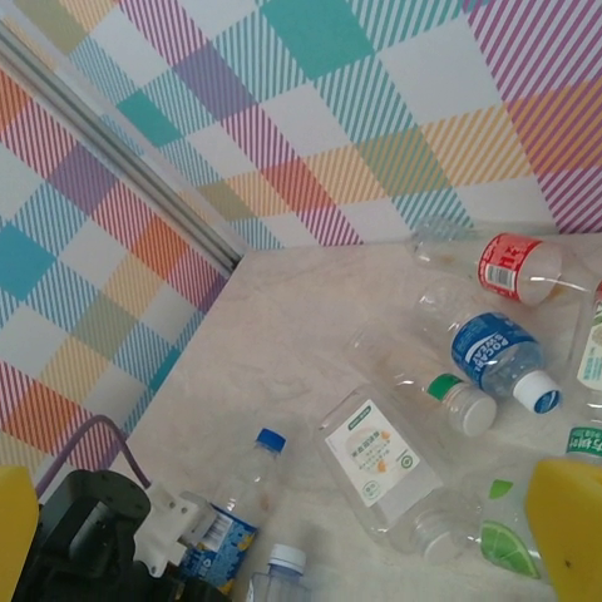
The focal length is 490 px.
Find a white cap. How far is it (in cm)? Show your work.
Pixel: (537, 391)
Edge pixels: (523, 377), (554, 408)
Apparent size = √((554 − 523)² + (408 − 377)²) = 44 px
Actual size ≈ 3.5 cm
Distance = focal length × actual size ÷ apparent size = 490 × 3.5 ÷ 44 = 39.0 cm
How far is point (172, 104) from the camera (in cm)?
66.9
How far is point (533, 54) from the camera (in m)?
0.39
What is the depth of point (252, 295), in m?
0.83
